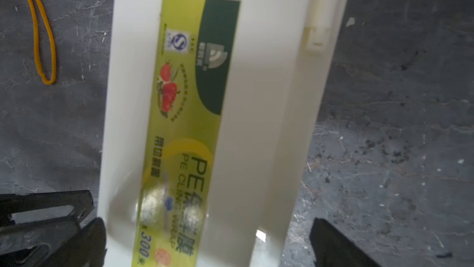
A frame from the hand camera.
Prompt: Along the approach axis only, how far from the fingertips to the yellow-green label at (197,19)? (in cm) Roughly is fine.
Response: 2 cm forward.

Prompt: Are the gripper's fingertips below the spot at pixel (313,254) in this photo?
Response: No.

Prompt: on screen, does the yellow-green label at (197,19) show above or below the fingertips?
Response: Above.

